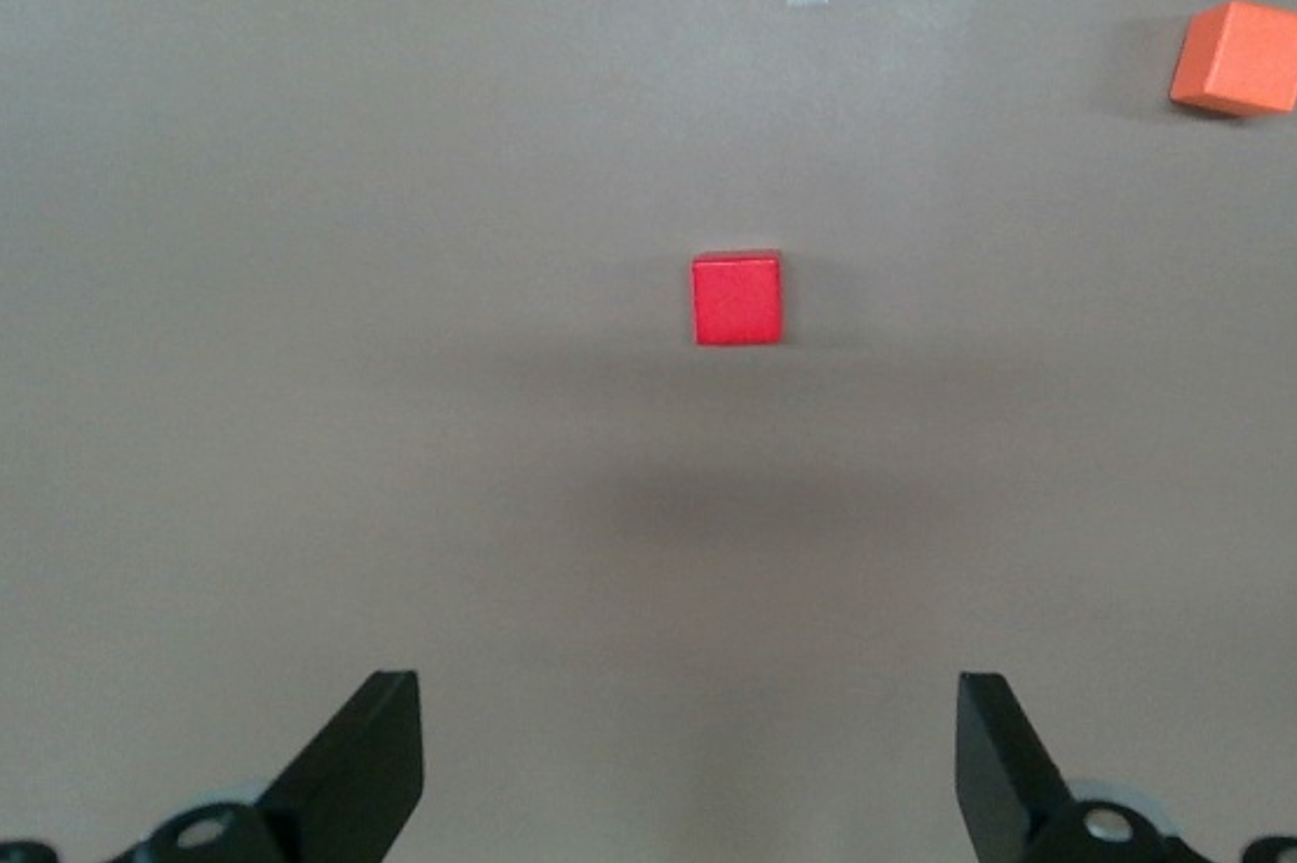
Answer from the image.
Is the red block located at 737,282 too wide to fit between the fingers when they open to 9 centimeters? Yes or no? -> No.
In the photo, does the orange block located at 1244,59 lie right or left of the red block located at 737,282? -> right
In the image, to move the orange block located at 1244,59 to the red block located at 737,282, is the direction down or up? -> down
